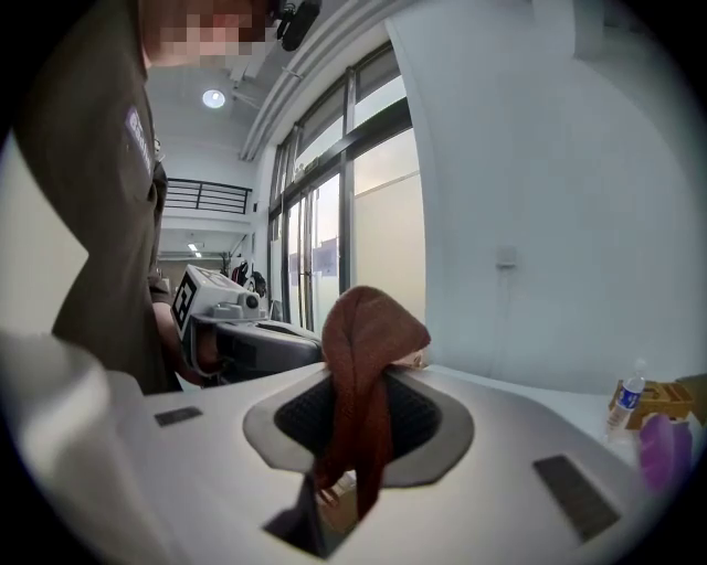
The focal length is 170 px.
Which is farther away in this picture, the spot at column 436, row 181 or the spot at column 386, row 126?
spot at column 386, row 126

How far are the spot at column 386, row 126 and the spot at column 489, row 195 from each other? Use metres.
1.27

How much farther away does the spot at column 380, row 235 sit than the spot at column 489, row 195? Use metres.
0.83

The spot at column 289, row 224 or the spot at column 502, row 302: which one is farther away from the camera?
spot at column 289, row 224

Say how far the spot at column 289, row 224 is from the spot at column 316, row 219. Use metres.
0.87

